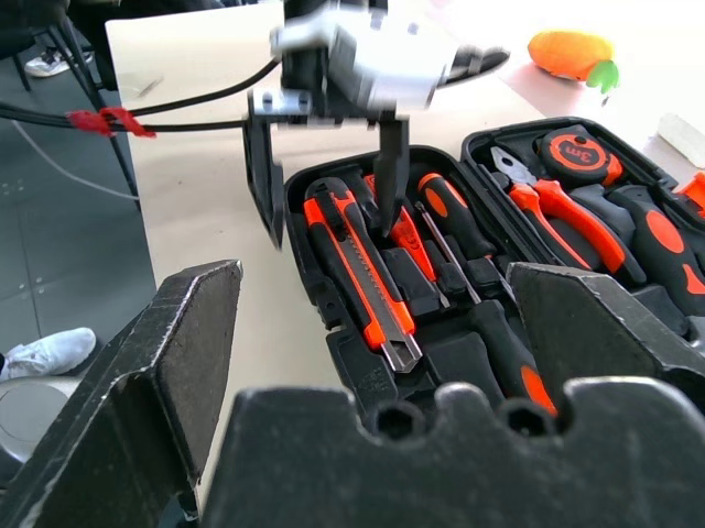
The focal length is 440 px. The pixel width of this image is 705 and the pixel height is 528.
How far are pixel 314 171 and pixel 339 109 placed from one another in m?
0.09

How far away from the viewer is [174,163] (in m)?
0.35

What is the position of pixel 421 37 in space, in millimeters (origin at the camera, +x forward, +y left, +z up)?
(181, -31, 94)

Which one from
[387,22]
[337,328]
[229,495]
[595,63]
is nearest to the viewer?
[229,495]

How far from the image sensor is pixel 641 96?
419 mm

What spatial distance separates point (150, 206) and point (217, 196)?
1.94 inches

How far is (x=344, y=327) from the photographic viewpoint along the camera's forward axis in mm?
246

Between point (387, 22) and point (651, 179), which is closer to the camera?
point (387, 22)

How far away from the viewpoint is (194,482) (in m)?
0.07

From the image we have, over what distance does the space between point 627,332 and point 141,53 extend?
522 millimetres

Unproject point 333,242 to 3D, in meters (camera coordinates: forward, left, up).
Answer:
(0.285, 0.009, 0.014)

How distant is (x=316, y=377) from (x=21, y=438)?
0.27 m

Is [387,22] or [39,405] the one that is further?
[39,405]

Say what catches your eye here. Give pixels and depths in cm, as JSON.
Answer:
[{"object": "screwdriver", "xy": [458, 227], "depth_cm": 29.5}]

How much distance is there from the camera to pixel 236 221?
0.31 m

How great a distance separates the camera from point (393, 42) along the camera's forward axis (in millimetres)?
176

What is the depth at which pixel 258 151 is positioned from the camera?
228mm

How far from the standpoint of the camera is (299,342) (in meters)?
0.25
